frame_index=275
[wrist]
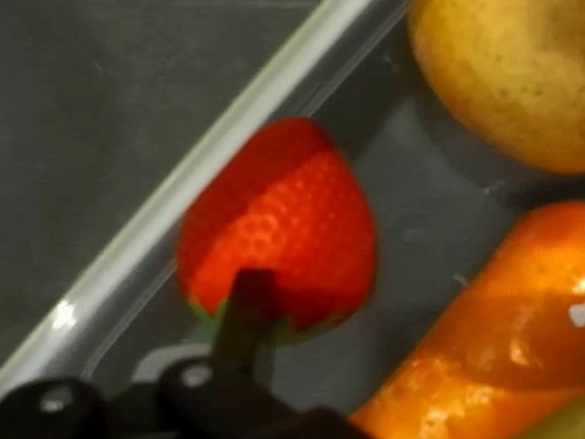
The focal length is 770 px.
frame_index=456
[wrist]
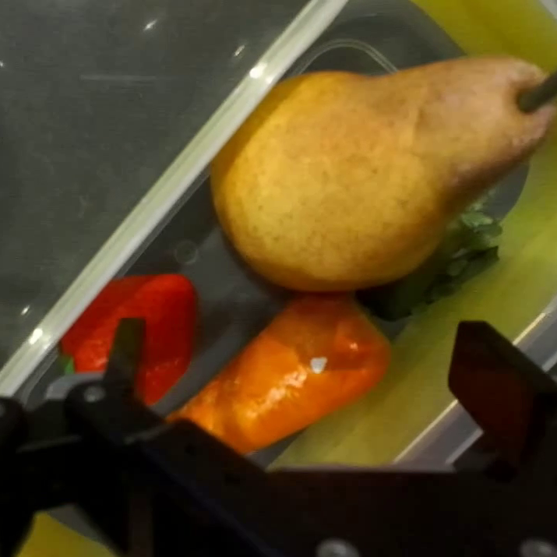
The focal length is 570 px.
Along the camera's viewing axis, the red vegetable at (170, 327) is 200 mm out.
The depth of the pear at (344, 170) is 140 mm.
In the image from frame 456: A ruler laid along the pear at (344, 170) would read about 82 mm.
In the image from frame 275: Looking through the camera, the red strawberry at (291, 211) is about 159 mm away.
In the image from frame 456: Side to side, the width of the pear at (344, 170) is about 54 mm.
